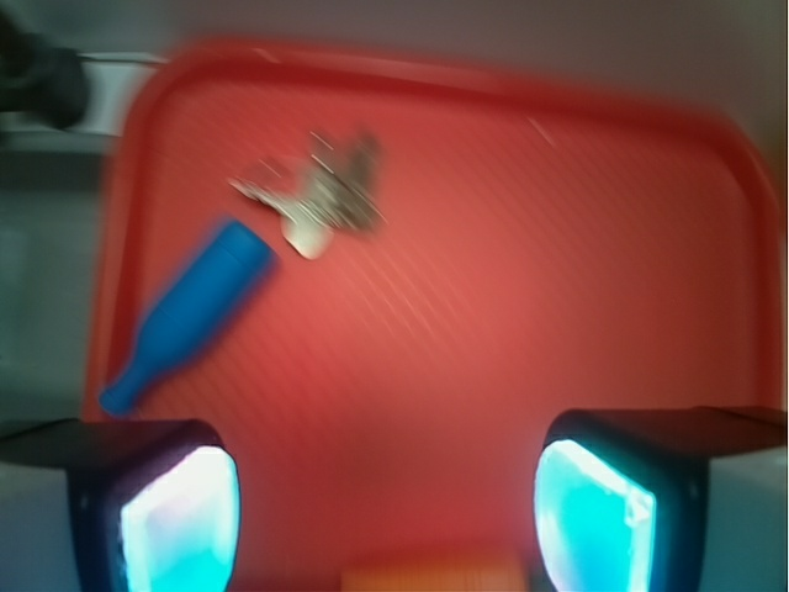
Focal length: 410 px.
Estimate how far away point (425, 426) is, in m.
0.242
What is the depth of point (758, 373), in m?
0.265
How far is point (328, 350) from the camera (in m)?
0.240
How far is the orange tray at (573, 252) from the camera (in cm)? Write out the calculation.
Real span ≈ 30.1 cm
Opposite edges: (417, 551), (465, 65)
Span in pixels = √((465 − 417)² + (551 − 65)²) = 488 px
Distance from the camera = focal length × real span / span in pixels = 410 × 30.1 / 488 = 25.3 cm
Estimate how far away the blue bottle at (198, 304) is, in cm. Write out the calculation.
Real span ≈ 12.5 cm
Opposite edges: (106, 411), (257, 237)
Span in pixels = √((257 − 106)² + (411 − 237)²) = 230 px
Distance from the camera = focal length × real span / span in pixels = 410 × 12.5 / 230 = 22.3 cm
